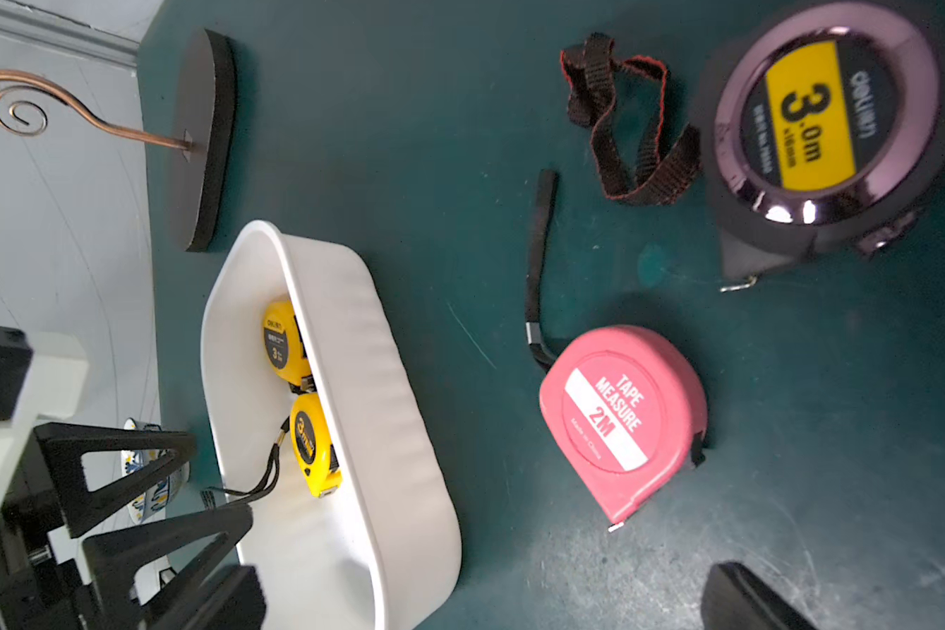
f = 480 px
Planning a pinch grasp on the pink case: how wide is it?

5.7 cm

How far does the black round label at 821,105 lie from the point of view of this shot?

12.2 cm

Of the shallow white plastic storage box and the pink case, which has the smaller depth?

the pink case

